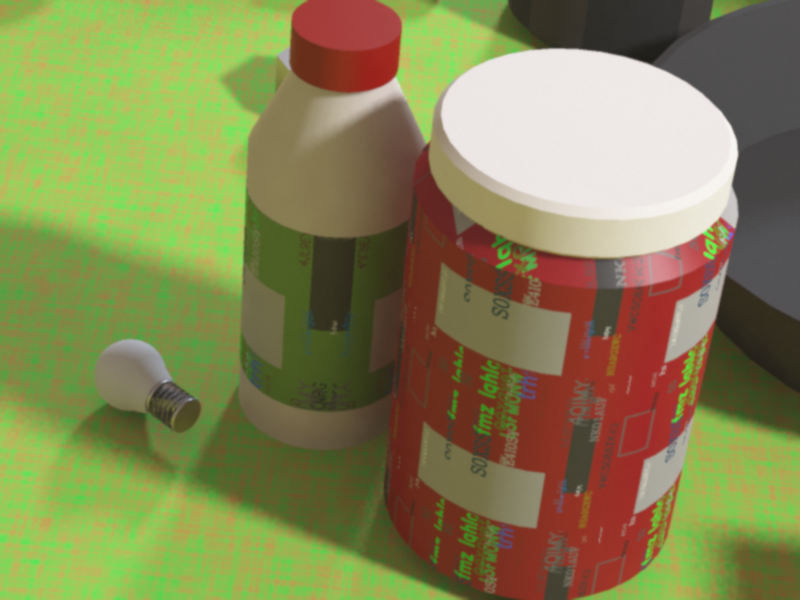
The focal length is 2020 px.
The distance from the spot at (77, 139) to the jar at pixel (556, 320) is 285 mm.
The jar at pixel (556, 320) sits 494 mm from the camera.
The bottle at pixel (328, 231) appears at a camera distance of 555 mm.
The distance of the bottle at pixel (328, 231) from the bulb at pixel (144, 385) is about 82 mm.
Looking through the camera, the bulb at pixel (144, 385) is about 596 mm away.
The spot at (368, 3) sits 553 mm from the camera.
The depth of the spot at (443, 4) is 823 mm.
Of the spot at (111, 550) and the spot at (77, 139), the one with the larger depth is the spot at (77, 139).
